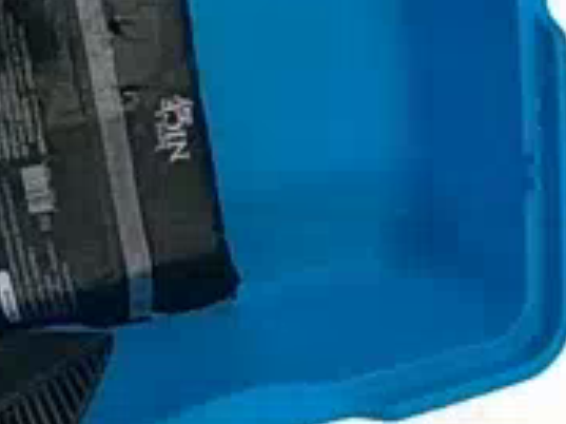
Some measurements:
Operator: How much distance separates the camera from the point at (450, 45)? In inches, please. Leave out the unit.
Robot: 10.1
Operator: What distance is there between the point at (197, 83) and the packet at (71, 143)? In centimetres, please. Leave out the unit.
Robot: 4.6
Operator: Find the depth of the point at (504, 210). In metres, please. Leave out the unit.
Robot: 0.242
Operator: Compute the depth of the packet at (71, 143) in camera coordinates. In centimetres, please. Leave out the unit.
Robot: 21.7
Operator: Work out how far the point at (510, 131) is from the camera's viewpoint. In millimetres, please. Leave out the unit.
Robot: 233
